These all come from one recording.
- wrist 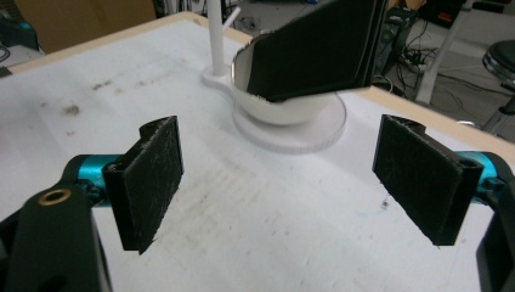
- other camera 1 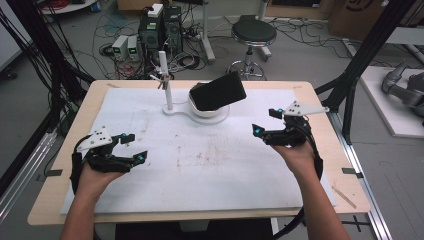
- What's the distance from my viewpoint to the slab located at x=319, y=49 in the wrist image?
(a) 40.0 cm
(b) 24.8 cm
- (b)
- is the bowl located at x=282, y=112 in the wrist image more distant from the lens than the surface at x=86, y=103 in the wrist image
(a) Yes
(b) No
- (b)
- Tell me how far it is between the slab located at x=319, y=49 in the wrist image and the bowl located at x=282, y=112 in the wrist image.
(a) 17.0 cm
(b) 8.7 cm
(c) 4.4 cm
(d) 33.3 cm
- (b)
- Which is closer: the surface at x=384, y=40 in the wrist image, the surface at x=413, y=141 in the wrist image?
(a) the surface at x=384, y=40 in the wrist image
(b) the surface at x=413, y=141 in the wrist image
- (b)
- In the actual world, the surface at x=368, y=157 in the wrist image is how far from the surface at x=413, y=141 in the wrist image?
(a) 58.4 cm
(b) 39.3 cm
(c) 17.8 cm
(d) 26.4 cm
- (d)
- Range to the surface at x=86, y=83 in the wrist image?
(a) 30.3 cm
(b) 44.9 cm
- (b)
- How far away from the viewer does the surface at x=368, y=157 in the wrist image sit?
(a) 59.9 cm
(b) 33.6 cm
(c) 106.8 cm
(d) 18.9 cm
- (b)
